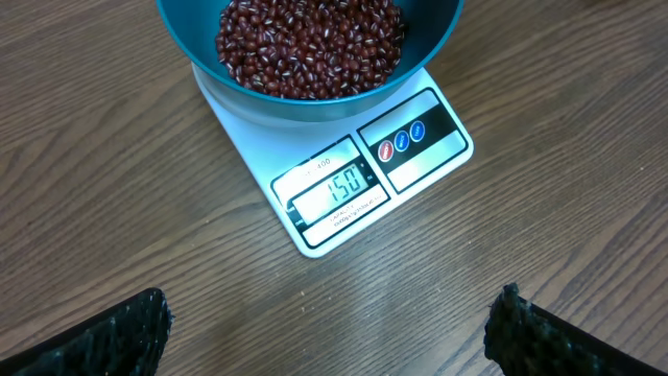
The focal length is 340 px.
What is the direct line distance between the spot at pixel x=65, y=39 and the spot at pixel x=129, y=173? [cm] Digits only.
13.4
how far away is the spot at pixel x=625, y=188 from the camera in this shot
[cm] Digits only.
26.7
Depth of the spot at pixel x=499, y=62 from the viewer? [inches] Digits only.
11.3
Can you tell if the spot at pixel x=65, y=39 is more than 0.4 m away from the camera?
no
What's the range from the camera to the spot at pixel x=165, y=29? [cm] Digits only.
28.3
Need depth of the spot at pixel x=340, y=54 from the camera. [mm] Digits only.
221
